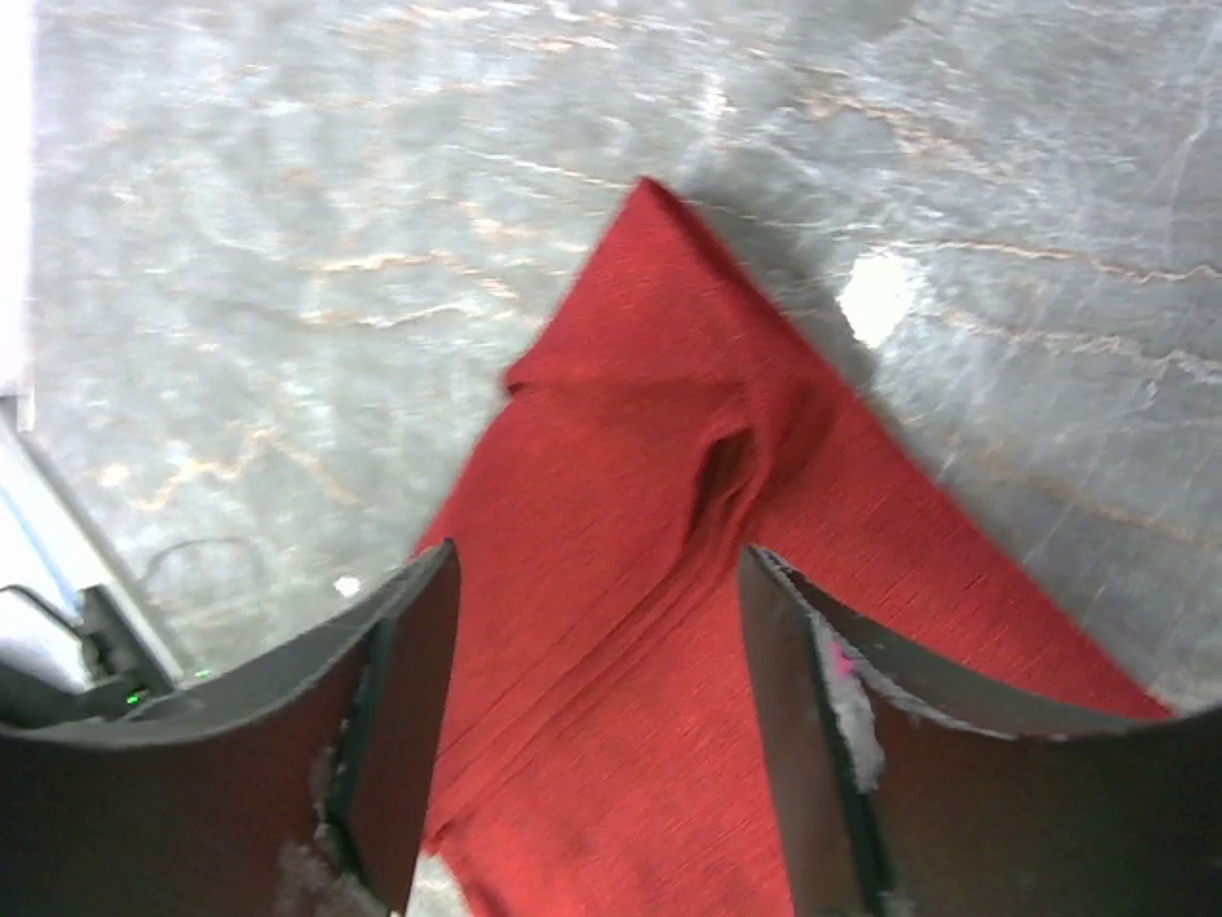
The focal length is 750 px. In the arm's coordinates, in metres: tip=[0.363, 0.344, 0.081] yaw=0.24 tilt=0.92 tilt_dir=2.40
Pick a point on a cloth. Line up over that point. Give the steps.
Cloth: pixel (673, 430)
Going straight down, the gripper lands at: (721, 516)
Error right in the image ≈ -0.013 m
Error up in the image ≈ 0.022 m
Image right, in the arm's axes = (cos(yaw), sin(yaw)) = (cos(0.24), sin(0.24)) = (0.971, 0.238)
Image up, in the arm's axes = (-sin(yaw), cos(yaw)) = (-0.238, 0.971)
Move = error right × image right + error up × image up = -0.013 × (0.971, 0.238) + 0.022 × (-0.238, 0.971) = (-0.018, 0.018) m
Goal = tip + move = (0.363, 0.344) + (-0.018, 0.018) = (0.345, 0.362) m
Length of the move = √((-0.018)² + 0.018²) = 0.025 m
Lined up already (within 0.02 m)? 0.025 ≥ 0.02, so no
